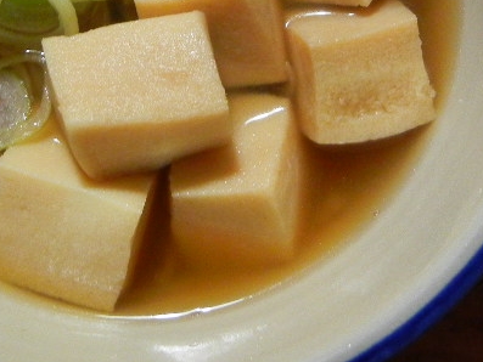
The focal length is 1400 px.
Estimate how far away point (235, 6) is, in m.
0.218
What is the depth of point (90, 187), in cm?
21.7
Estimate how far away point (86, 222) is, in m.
0.216
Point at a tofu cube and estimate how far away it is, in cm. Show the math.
Location: (138, 92)
Edge pixels: (54, 100), (223, 88)
Apparent size = √((223 − 54)² + (100 − 88)²) = 169 px
Actual size ≈ 2.6 cm
Depth = focal length × actual size ÷ apparent size = 1400 × 2.6 ÷ 169 = 21.5 cm
